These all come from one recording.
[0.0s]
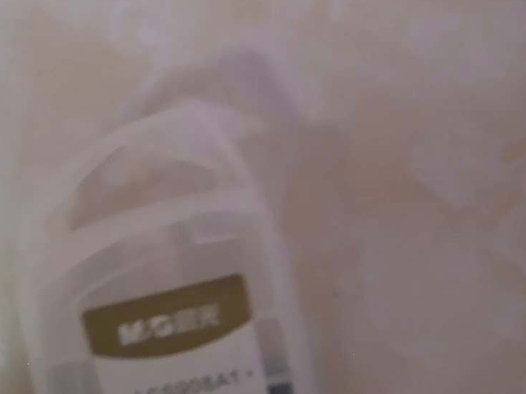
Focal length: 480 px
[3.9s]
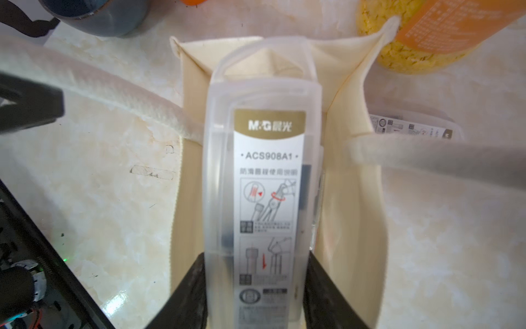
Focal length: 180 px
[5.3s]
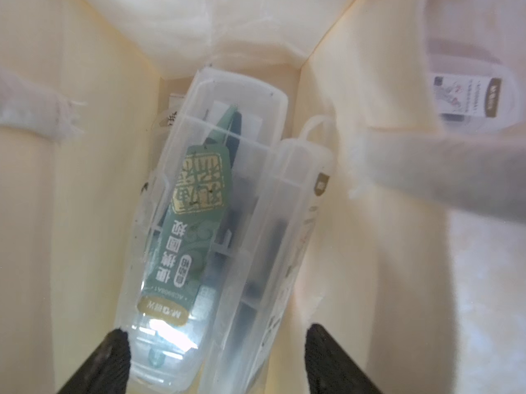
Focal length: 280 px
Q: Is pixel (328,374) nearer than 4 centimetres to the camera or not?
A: No
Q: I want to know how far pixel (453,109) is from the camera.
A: Around 20.8 centimetres
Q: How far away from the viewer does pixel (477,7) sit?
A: Around 22.1 centimetres
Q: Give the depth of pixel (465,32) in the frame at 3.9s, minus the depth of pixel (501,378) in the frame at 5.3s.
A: -8.9 centimetres
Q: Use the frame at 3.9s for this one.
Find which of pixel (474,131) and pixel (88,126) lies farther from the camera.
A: Pixel (88,126)
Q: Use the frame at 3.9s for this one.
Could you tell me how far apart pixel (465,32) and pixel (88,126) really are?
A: Around 47.1 centimetres
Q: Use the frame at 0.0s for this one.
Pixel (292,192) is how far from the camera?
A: Around 8.8 centimetres
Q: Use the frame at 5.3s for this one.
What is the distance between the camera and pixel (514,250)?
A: Around 24.2 centimetres
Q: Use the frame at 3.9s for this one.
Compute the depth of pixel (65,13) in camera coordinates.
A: Around 25.0 centimetres
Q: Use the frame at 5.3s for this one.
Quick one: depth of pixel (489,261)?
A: Around 24.0 centimetres
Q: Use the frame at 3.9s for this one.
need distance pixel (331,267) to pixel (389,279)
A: Around 15.0 centimetres
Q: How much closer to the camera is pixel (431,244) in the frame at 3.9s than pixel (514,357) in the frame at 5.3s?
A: 3.4 centimetres
